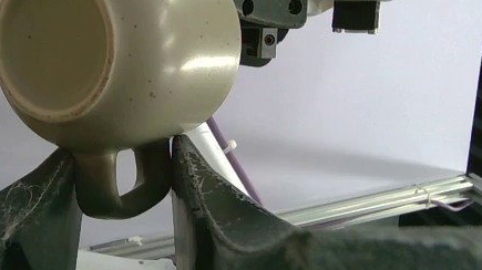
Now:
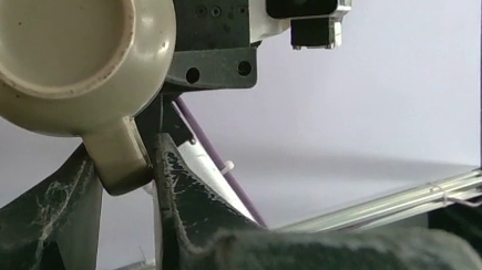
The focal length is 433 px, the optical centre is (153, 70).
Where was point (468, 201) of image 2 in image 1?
[449, 205]
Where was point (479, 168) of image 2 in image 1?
[464, 174]
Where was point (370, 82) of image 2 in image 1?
[370, 80]
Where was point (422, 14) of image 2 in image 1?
[429, 17]
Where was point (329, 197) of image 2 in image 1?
[316, 190]
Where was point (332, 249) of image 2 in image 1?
on the gripper
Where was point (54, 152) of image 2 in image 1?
hidden
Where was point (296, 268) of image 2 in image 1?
on the gripper
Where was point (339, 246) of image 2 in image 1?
on the gripper
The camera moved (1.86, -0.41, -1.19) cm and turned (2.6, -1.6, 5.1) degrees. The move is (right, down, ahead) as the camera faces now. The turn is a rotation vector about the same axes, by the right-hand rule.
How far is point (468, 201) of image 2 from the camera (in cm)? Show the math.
Match in image 1: (449, 205)
Lens distortion: too large to triangulate
Estimated depth ~ 74.7 cm
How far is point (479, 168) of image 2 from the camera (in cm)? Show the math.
Match in image 1: (464, 174)
Lens distortion: too large to triangulate
Estimated depth ~ 75.8 cm
